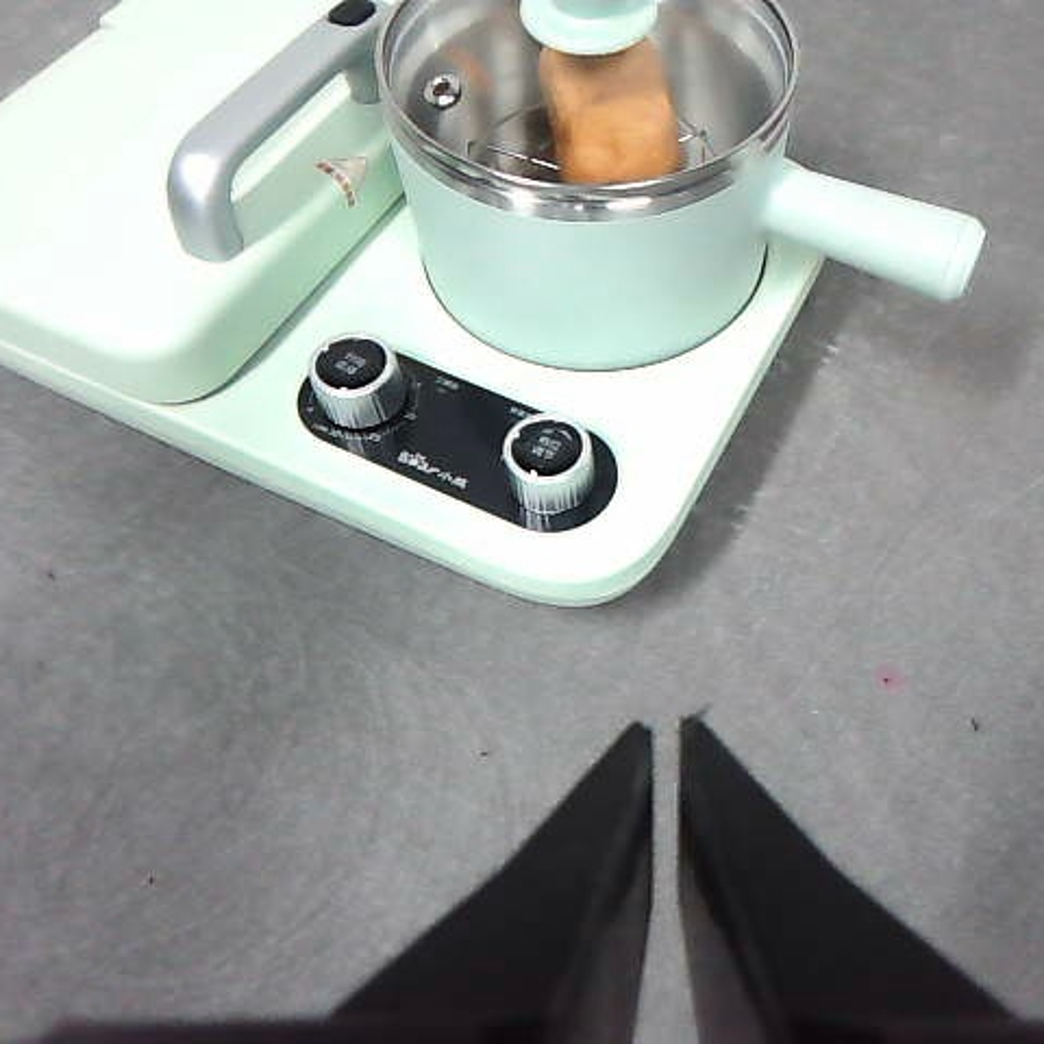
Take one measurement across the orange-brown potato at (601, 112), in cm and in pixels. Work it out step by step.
True size ≈ 4.5 cm
Endpoints: (552, 119), (670, 104)
Size in pixels = √((670 - 552)² + (119 - 104)²) = 119 px
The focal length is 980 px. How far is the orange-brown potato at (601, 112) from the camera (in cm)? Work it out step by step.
Depth = focal length × true size / size in pixels = 980 × 4.5 / 119 = 37.1 cm
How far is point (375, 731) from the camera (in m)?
0.377
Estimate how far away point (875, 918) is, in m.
0.078
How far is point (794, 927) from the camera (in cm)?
7.6
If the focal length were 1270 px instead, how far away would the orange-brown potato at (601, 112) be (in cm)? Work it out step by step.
Depth = focal length × true size / size in pixels = 1270 × 4.5 / 119 = 48.0 cm
